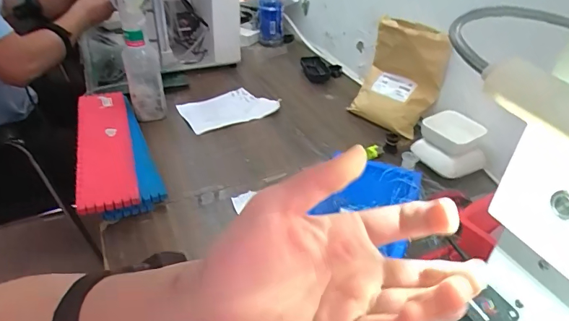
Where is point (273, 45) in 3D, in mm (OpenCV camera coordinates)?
(-33, -335, 1178)

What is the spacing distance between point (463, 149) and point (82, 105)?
26.19 inches

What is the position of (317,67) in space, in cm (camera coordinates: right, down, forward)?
(8.4, -23.6, 102.8)

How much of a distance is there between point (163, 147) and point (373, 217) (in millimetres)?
616

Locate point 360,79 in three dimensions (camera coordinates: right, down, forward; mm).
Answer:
(182, -194, 966)

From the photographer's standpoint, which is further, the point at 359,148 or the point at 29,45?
the point at 29,45

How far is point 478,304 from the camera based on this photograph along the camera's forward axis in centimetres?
34.7

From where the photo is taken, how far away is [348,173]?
0.23 meters

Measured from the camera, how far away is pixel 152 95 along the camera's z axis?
28.97 inches

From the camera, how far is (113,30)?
1.09 meters

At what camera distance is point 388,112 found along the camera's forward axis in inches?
31.11

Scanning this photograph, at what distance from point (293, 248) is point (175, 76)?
781 millimetres

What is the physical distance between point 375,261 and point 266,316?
69 mm

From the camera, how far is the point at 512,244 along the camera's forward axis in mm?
357

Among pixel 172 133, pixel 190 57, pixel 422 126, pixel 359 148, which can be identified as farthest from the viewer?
pixel 190 57

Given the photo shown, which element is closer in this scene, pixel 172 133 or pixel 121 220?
pixel 121 220

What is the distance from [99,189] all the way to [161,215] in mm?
90

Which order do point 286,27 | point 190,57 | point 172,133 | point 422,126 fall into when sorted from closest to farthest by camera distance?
point 422,126 → point 172,133 → point 190,57 → point 286,27

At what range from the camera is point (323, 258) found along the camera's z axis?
242mm

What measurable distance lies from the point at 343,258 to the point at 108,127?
575 millimetres

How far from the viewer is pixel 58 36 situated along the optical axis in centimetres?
83.2

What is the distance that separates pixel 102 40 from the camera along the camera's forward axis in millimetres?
1106

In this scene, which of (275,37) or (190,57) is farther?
(275,37)
